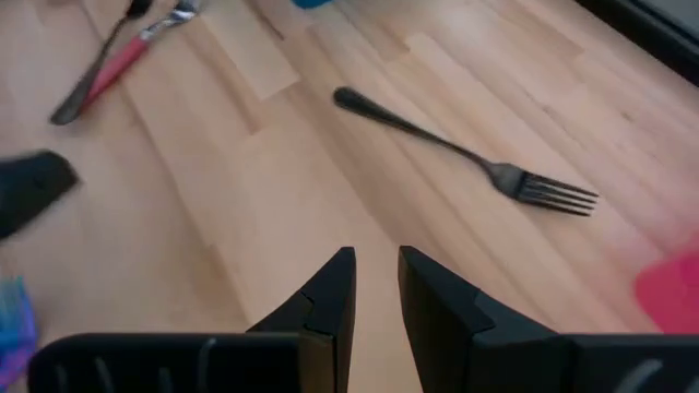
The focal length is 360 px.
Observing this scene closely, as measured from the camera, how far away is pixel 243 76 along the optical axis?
0.316 m

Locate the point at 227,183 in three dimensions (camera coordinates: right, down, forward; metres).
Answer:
(-0.093, -0.011, 0.275)

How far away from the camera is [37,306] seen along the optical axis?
247 mm

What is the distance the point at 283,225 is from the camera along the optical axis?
0.258 metres

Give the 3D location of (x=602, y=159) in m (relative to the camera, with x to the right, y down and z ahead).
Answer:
(0.191, -0.029, 0.262)

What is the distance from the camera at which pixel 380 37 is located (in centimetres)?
32.3

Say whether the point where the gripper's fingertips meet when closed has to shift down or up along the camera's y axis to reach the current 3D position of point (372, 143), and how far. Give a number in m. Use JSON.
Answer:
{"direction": "up", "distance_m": 0.062}

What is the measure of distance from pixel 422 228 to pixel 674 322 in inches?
5.94

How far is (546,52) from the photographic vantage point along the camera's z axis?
0.304m

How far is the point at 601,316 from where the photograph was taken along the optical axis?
220 mm

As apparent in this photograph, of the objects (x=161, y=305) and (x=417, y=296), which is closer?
(x=417, y=296)

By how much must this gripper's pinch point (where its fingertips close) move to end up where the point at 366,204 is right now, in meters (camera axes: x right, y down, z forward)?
(0.004, -0.014, 0.151)

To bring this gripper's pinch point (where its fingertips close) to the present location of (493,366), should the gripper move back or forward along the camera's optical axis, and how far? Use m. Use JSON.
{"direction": "back", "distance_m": 0.056}

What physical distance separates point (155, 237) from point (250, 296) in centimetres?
8.8

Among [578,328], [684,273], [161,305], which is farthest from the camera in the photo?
[161,305]

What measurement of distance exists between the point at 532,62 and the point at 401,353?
260mm

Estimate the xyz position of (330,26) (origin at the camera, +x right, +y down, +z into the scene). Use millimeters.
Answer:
(-16, -162, 333)

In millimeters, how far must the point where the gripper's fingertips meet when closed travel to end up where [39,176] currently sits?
149

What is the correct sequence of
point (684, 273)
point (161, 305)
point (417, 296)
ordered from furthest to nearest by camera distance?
point (161, 305), point (684, 273), point (417, 296)

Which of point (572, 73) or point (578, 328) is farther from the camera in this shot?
point (572, 73)

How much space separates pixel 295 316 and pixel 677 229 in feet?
0.958

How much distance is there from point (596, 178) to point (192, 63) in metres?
0.351

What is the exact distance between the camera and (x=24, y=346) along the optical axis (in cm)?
23.6

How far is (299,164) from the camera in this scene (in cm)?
27.7

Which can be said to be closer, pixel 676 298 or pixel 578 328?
pixel 676 298

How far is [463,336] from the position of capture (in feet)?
0.207

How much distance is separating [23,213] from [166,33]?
270 mm
